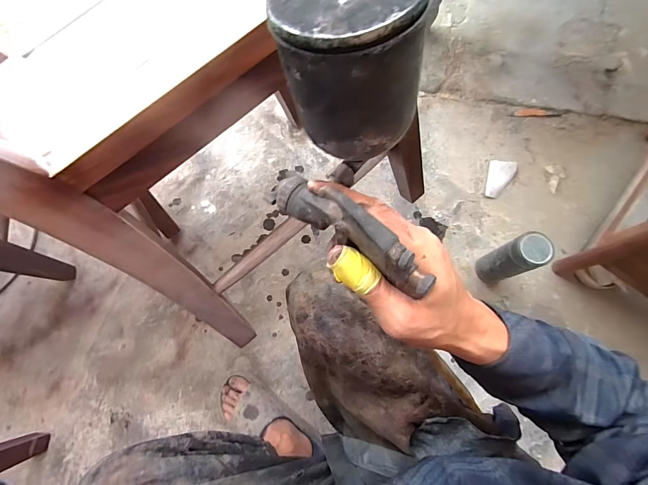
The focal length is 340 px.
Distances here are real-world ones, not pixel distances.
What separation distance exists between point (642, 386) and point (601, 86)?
3.654 feet

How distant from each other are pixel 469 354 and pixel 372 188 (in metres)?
0.71

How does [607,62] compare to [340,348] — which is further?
[607,62]

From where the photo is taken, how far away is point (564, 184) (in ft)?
3.11

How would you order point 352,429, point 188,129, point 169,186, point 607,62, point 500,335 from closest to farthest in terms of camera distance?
point 500,335 → point 188,129 → point 352,429 → point 169,186 → point 607,62

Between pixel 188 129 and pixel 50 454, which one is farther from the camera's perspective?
pixel 50 454

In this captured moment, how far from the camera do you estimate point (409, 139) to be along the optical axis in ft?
1.94

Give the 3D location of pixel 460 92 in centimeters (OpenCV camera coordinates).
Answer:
(40.7, -44.8, 102.8)

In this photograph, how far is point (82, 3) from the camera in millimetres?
1150

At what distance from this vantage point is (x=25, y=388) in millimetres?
816

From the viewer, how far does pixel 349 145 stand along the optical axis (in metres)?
0.21

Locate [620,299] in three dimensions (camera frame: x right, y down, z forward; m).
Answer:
(0.682, 0.131, 0.793)

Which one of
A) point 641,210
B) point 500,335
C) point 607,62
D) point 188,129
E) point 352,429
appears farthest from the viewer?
point 607,62

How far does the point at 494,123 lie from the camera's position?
1.01 m

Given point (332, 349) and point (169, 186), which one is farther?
point (169, 186)

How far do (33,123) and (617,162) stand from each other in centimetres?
125.9

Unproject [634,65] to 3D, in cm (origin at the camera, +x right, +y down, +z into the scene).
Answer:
(94.2, -53.6, 104.5)

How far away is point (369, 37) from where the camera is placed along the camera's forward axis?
14.4cm

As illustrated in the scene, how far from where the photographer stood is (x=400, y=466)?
427 millimetres

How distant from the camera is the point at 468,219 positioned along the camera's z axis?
35.77 inches

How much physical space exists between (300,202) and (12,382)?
996mm

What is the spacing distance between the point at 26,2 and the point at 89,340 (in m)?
1.16

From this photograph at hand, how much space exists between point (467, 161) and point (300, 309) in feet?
2.51
